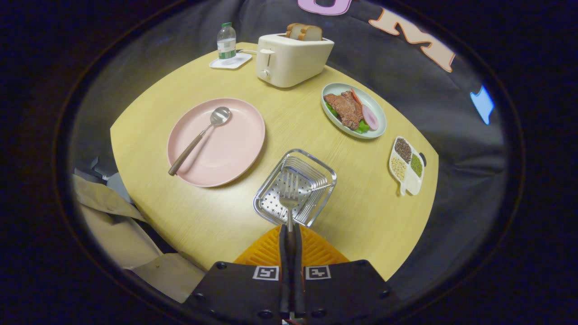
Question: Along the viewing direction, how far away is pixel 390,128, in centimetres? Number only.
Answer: 38.0

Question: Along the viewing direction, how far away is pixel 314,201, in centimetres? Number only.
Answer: 26.7

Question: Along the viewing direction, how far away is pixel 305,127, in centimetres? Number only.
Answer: 33.1

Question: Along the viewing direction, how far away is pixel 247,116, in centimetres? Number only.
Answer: 30.0

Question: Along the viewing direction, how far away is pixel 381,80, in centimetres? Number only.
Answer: 41.1

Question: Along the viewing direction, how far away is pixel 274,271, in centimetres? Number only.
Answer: 6.1

